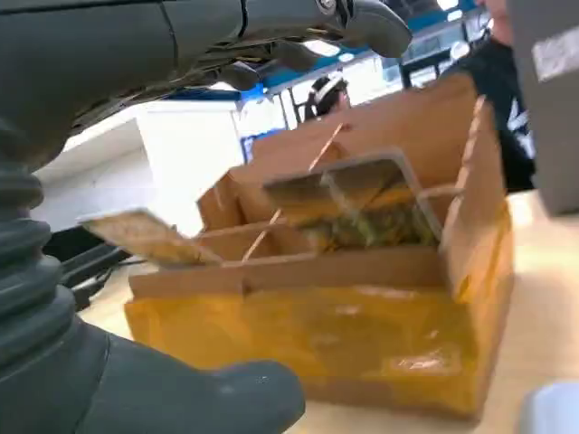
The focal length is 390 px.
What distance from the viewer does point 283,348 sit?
0.18 metres

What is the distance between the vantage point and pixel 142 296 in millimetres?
231

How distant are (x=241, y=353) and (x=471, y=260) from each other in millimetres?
118

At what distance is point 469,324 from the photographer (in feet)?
0.41

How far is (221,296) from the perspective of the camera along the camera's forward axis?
0.19 meters

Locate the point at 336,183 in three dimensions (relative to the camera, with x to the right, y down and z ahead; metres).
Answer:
(0.015, -0.010, 0.123)

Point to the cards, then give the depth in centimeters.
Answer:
(355, 212), 13.0 centimeters

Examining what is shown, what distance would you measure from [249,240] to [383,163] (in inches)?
4.64

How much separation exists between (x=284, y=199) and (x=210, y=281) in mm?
76

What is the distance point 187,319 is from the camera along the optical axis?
0.690 feet

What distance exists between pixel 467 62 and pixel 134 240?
2.931 ft

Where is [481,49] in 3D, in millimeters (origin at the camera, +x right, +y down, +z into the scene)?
(434, -379, 846)

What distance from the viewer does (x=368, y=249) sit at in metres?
0.14

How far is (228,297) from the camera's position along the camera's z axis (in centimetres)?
18.8

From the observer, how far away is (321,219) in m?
0.14
